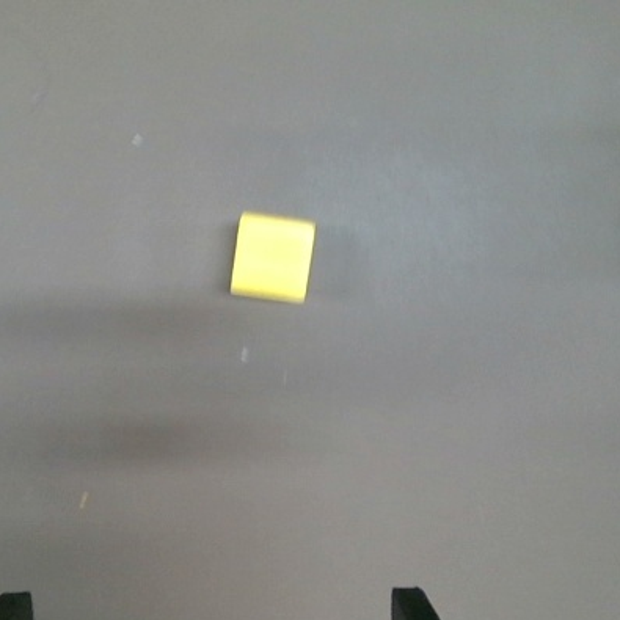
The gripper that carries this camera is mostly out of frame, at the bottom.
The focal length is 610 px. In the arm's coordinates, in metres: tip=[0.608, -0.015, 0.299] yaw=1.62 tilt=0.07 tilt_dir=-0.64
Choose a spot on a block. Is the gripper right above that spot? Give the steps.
Block: pixel (272, 244)
Spot straight below the gripper: (252, 390)
Offset right in the image ≈ 0.016 m
Offset up in the image ≈ 0.106 m
Image right, in the arm's axes = (cos(yaw), sin(yaw)) = (cos(1.62), sin(1.62)) = (-0.049, 0.999)
Image up, in the arm's axes = (-sin(yaw), cos(yaw)) = (-0.999, -0.049)
Move = offset right · image right + offset up · image up = 0.016 · (-0.049, 0.999) + 0.106 · (-0.999, -0.049) = (-0.107, 0.011) m
Target = tip + move = (0.608, -0.015) + (-0.107, 0.011) = (0.501, -0.004) m
Length of the move = √((-0.107)² + 0.011²) = 0.108 m
Lined up (within 0.02 m)? 0.108 ≥ 0.02, so no
